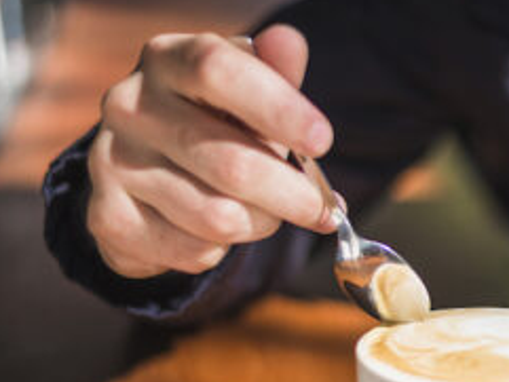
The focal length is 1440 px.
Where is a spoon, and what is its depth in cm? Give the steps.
Location: (368, 264)
Edges: (294, 153), (408, 321)
Size in pixels = √((408 - 294)² + (321 - 153)²) = 203 px
Physical size ≈ 8.3 cm
Depth = focal length × physical size / size in pixels = 1440 × 8.3 / 203 = 58.9 cm
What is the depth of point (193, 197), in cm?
55.5
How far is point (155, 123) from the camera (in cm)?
54.5
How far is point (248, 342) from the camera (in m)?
0.723
